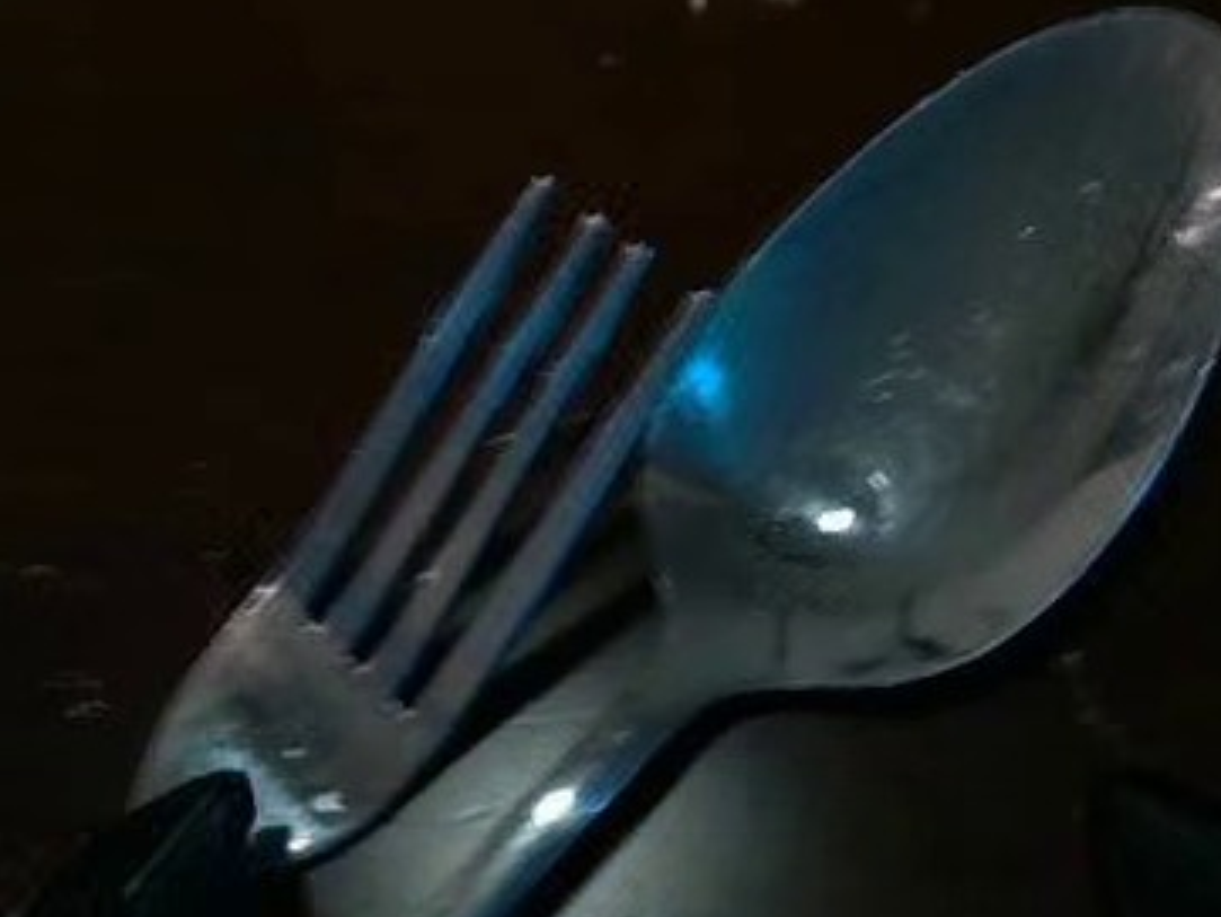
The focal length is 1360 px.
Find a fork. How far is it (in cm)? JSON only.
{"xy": [333, 688], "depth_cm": 10.8}
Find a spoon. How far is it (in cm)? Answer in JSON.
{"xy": [918, 414], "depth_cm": 10.7}
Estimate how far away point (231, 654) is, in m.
0.11
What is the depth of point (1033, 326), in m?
0.10
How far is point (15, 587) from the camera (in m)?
0.12
